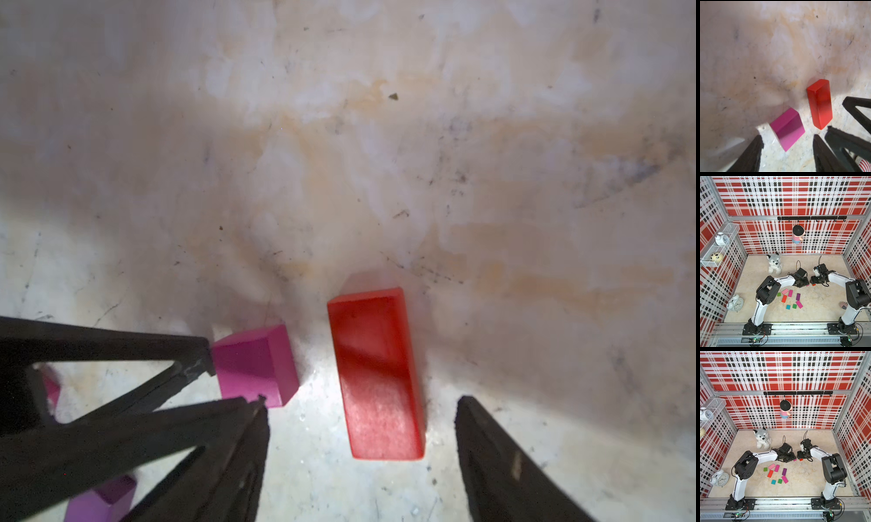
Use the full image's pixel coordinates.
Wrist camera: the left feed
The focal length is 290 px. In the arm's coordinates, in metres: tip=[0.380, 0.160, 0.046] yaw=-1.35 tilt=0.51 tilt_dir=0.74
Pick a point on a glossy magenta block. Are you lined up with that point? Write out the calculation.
Glossy magenta block: at (254, 366)
Going straight down, the gripper lands at: (371, 396)
Gap right in the picture ≈ -0.053 m
Gap up in the picture ≈ 0.006 m
Picture right, in the arm's axes = (cos(yaw), sin(yaw)) = (cos(-1.35), sin(-1.35)) = (0.219, -0.976)
Picture up, in the arm's axes = (-sin(yaw), cos(yaw)) = (0.976, 0.219)
Move = gap right · picture right + gap up · picture up = -0.053 · (0.219, -0.976) + 0.006 · (0.976, 0.219) = (-0.006, 0.053) m
New position = tip + move = (0.380, 0.160) + (-0.006, 0.053) = (0.374, 0.213) m
Distance to move = √((-0.006)² + 0.053²) = 0.053 m
Lined up (within 0.02 m)? 0.053 ≥ 0.02, so no
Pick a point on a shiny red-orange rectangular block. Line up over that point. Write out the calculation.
Shiny red-orange rectangular block: at (376, 375)
Going straight down, the gripper lands at: (371, 396)
Gap right in the picture ≈ 0.002 m
Gap up in the picture ≈ 0.008 m
Picture right, in the arm's axes = (cos(yaw), sin(yaw)) = (cos(-1.35), sin(-1.35)) = (0.219, -0.976)
Picture up, in the arm's axes = (-sin(yaw), cos(yaw)) = (0.976, 0.219)
Move = gap right · picture right + gap up · picture up = 0.002 · (0.219, -0.976) + 0.008 · (0.976, 0.219) = (0.008, 0.000) m
New position = tip + move = (0.380, 0.160) + (0.008, 0.000) = (0.388, 0.160) m
Distance to move = √(0.008² + 0.000²) = 0.008 m
Lined up before the move (within 0.02 m)? 0.008 < 0.02, so yes
